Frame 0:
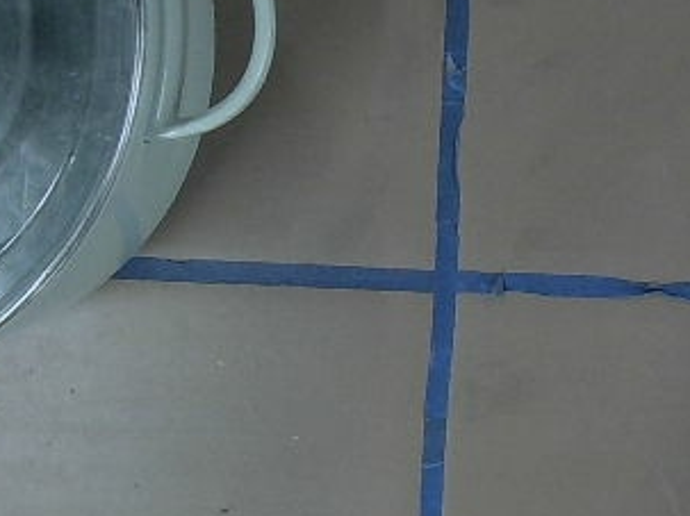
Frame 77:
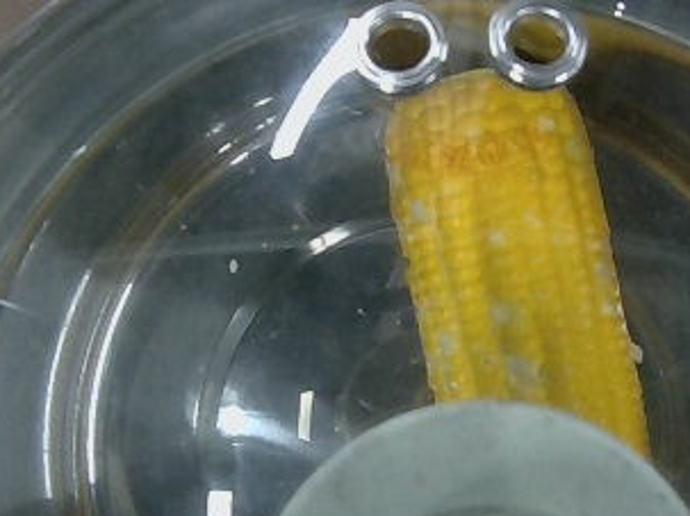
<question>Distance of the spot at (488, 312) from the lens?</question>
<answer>about 23.2 centimeters</answer>
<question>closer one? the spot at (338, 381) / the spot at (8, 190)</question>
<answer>the spot at (8, 190)</answer>
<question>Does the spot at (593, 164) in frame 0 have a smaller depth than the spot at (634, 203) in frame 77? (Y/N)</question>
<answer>N</answer>
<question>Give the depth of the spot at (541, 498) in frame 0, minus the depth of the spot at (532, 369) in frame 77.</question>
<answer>23.8 centimeters</answer>
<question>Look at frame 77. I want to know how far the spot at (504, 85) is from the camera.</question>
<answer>about 23.0 centimeters</answer>
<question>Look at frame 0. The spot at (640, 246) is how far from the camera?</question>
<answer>about 45.1 centimeters</answer>
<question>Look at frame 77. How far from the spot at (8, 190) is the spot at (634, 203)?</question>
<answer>about 14.8 centimeters</answer>
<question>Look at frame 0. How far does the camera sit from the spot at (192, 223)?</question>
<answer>about 45.5 centimeters</answer>
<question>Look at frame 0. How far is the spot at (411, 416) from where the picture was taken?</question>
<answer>about 46.5 centimeters</answer>
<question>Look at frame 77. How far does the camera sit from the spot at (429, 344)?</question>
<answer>about 24.4 centimeters</answer>
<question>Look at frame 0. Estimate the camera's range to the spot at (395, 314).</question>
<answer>about 45.9 centimeters</answer>
